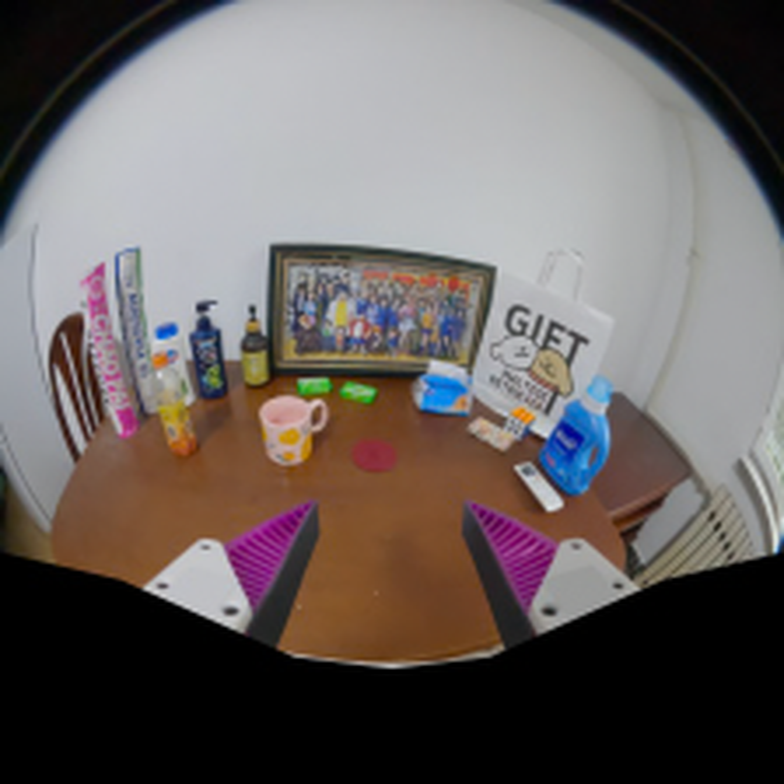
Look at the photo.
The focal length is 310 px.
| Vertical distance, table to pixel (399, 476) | 0.0 in |
